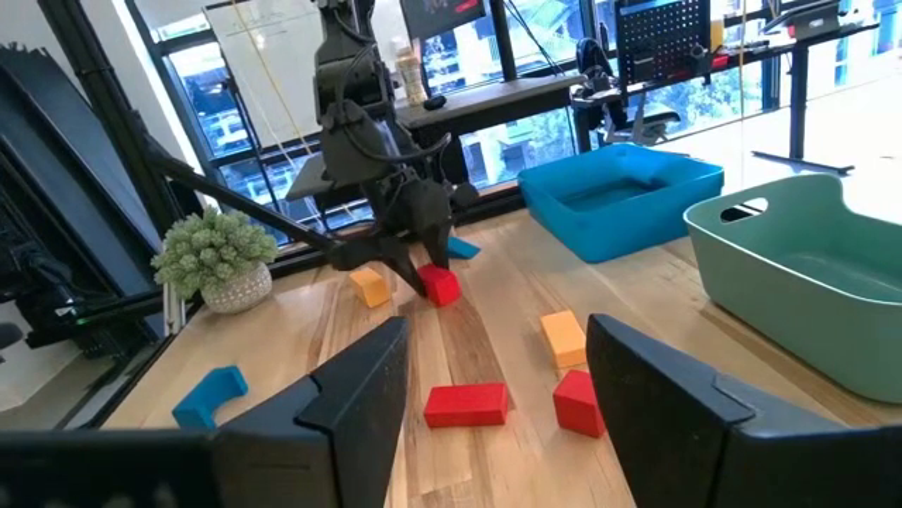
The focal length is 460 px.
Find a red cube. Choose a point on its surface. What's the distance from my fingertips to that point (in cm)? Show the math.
Where the fingertips would meet: at (504, 333), depth ≈ 10.9 cm
Red cube: at (578, 411), depth ≈ 30.0 cm
Forward = object depth - fingertip depth = 30.0 - 10.9 = 19.1 cm
Right of the fingertips ≈ 6.7 cm
Down from the fingertips ≈ 8.4 cm
Total distance = sqrt(forward^2 + right^2 + down^2) = sqrt(19.1^2 + 6.7^2 + 8.4^2) = 21.9 cm
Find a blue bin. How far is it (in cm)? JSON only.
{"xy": [612, 212], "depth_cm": 49.7}
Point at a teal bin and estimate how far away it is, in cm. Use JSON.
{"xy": [822, 297], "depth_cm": 26.2}
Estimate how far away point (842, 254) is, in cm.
39.5
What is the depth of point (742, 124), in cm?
335.4
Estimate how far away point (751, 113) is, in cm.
338.4
